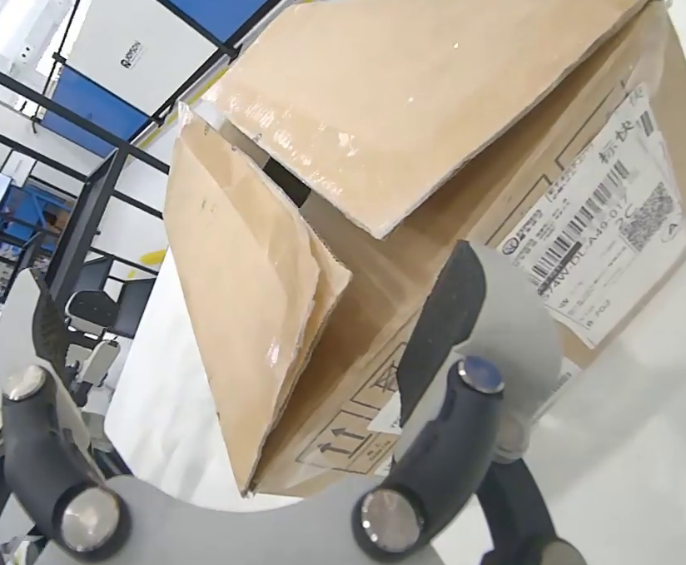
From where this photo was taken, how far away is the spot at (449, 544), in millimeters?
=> 283mm
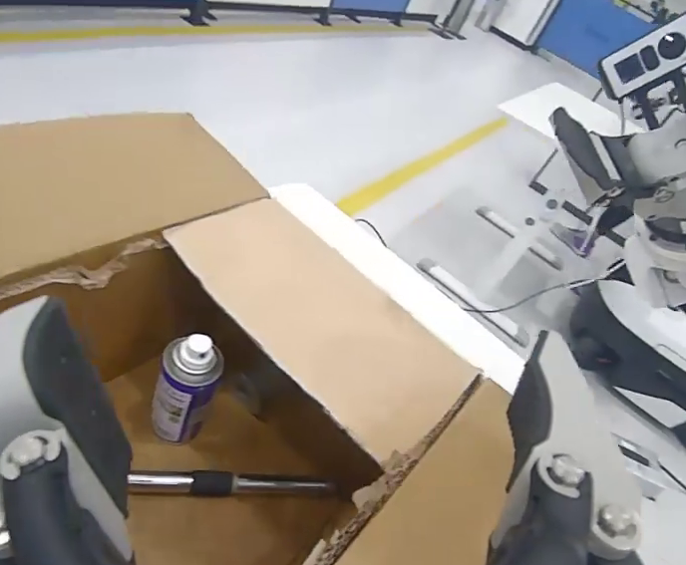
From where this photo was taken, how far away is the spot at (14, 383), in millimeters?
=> 77mm
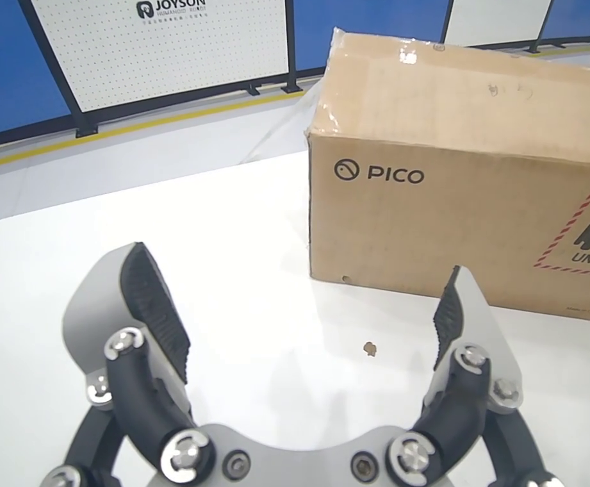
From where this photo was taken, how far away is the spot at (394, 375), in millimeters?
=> 256mm
